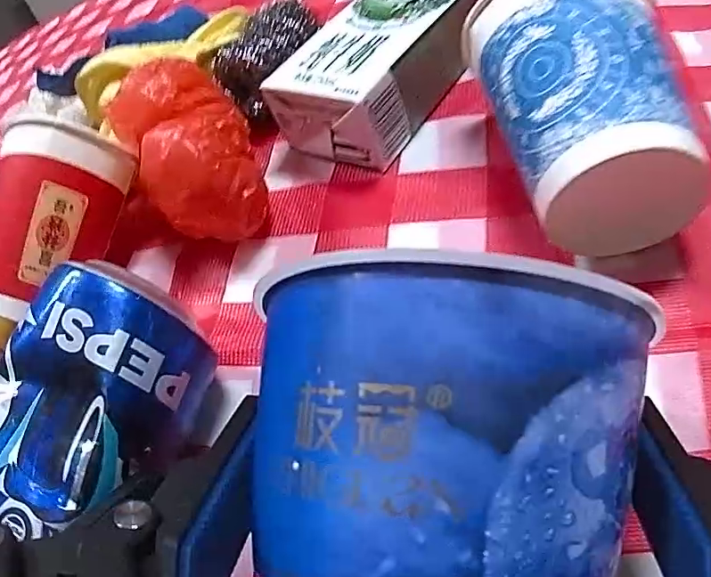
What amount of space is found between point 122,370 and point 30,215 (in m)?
0.096

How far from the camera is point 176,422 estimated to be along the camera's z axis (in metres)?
0.155

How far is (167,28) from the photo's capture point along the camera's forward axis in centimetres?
29.7

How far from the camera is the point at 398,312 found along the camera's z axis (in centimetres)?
7.7

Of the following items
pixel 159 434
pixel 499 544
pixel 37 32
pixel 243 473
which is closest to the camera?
pixel 499 544

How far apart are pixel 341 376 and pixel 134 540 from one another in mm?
41

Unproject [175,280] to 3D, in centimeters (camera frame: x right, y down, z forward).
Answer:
(-7.6, -0.3, 22.3)

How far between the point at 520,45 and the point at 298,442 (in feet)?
0.433

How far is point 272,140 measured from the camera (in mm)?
252

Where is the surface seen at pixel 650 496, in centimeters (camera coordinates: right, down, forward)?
(5.1, 3.8, 8.2)

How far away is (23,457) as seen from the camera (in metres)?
0.126

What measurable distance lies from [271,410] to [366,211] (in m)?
0.127

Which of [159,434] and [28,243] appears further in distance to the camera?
[28,243]

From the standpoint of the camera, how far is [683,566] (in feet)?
0.212

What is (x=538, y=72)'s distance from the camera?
14.3cm

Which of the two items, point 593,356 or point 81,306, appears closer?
point 593,356

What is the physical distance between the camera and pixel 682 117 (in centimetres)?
12.3

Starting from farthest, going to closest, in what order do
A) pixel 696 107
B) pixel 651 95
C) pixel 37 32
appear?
pixel 37 32, pixel 696 107, pixel 651 95

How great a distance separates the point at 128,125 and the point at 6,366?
0.366 feet

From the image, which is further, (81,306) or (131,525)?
(81,306)

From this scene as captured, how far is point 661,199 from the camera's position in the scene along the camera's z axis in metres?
0.132

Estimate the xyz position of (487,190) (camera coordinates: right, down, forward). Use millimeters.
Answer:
(47, -35, 192)

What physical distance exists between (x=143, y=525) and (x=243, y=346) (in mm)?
118
